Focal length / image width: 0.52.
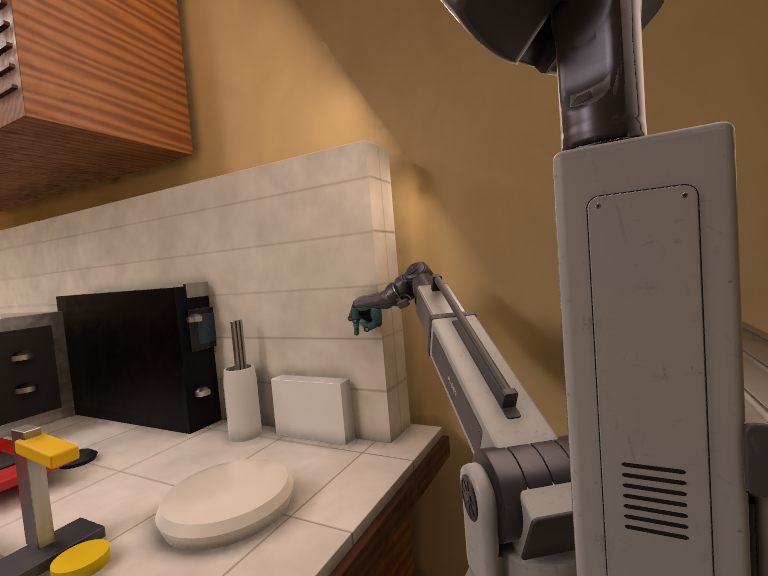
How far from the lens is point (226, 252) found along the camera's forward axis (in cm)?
139.2

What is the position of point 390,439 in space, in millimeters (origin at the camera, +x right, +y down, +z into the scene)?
(18, 429, 1161)

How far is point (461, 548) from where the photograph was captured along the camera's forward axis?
1.308m

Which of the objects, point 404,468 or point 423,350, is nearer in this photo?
point 404,468

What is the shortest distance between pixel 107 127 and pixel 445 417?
1.478m

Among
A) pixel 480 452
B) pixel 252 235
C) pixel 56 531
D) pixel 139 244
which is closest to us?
pixel 480 452

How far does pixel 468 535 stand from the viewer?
1.816 ft

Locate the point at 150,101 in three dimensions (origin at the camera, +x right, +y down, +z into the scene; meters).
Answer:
(-0.869, -0.694, 1.526)

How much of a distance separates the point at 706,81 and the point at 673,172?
93.5cm

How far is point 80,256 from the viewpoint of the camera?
1.797 metres

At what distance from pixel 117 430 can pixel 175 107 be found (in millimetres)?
1235

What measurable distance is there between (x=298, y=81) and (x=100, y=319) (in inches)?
44.98

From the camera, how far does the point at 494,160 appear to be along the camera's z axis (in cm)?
116.1

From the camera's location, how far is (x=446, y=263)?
1.250m

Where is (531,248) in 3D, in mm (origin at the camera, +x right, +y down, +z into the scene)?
(409, -109, 1135)

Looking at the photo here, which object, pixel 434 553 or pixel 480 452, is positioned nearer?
pixel 480 452

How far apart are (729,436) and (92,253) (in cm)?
210.6

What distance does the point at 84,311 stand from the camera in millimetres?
1584

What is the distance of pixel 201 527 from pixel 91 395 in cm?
117.3

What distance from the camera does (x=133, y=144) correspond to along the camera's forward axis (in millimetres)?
1497

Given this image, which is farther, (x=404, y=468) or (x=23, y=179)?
(x=23, y=179)

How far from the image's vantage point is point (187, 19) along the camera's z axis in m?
1.658

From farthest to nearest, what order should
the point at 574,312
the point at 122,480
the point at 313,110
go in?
the point at 313,110
the point at 122,480
the point at 574,312
